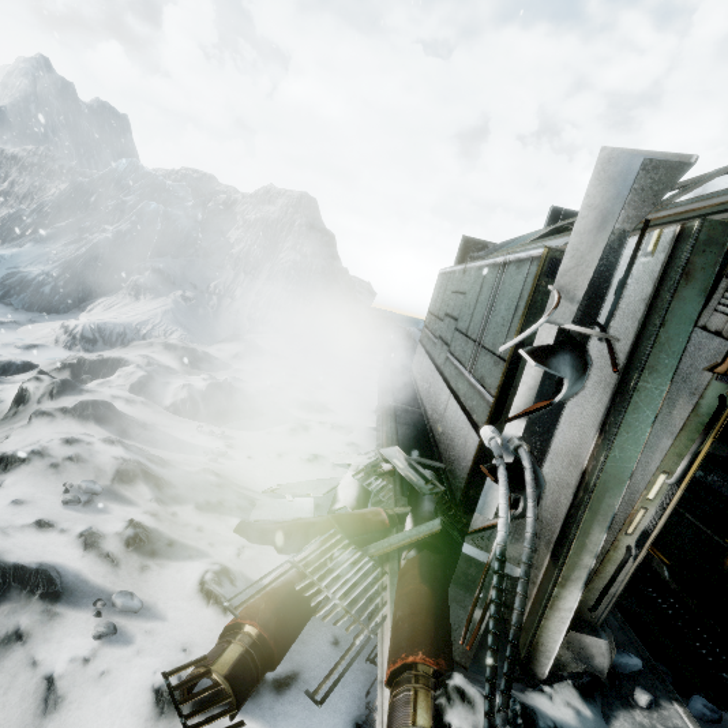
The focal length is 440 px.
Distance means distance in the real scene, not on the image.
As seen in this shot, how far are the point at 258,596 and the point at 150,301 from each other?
1172 centimetres

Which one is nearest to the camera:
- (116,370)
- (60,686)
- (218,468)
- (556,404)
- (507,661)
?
(507,661)

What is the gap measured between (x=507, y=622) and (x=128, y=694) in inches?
92.8

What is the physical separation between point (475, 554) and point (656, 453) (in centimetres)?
109

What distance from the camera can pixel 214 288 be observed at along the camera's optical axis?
45.0 feet

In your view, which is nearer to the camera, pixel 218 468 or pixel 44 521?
pixel 44 521

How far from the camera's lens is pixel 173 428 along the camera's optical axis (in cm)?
538

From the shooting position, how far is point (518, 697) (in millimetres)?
2375

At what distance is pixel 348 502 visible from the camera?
4.22 meters

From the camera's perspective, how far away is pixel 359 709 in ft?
7.82

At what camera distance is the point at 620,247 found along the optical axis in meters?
2.74

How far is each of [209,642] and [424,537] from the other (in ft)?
5.67

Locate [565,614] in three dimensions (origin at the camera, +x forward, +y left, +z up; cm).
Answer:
(259, -115, -144)

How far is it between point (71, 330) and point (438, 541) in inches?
385

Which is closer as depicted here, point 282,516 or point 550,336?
point 550,336

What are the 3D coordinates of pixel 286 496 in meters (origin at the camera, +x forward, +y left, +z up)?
(4.14, 0.75, -1.28)

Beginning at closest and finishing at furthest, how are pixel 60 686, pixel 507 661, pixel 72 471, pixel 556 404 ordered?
pixel 507 661 < pixel 60 686 < pixel 556 404 < pixel 72 471

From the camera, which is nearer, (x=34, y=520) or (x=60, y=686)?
(x=60, y=686)

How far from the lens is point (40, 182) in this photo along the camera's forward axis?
17716 mm

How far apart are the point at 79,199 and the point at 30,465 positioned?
1534 centimetres

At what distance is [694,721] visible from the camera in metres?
2.74

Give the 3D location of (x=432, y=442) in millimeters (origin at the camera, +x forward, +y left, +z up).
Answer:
(6361, -969, -1135)

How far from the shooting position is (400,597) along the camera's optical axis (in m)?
2.91
